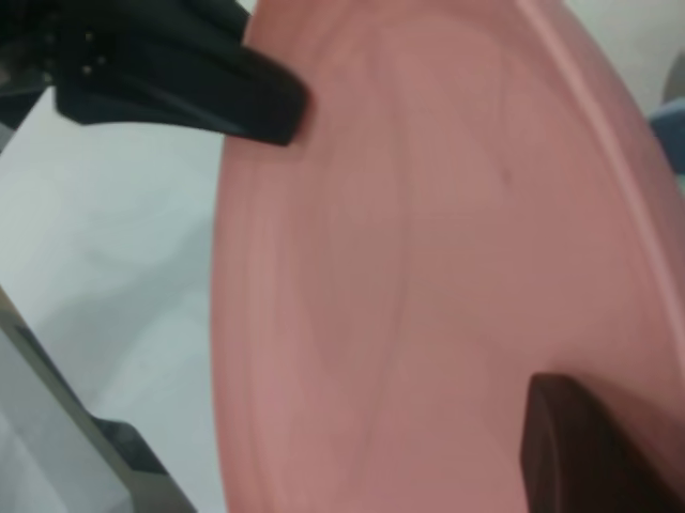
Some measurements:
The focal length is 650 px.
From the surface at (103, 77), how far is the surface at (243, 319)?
Close to 0.115 meters.

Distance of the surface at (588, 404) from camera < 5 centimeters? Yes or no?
No

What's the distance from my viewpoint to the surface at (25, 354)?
Maybe 1.066 meters.

